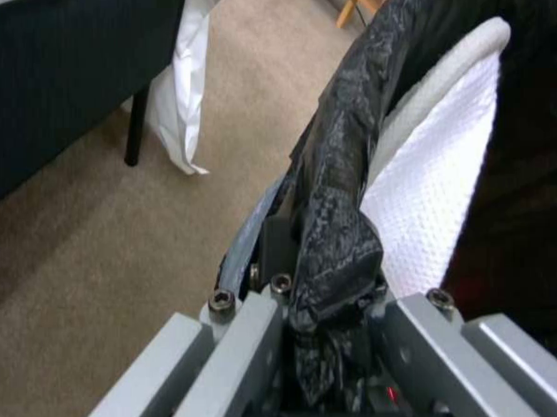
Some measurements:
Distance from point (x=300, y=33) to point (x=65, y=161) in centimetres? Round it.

About 101 cm.

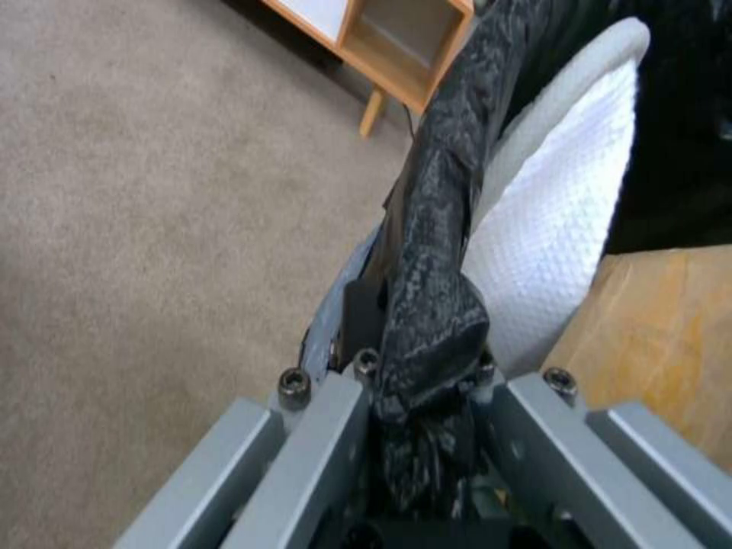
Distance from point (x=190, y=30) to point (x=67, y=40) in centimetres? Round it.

About 31 cm.

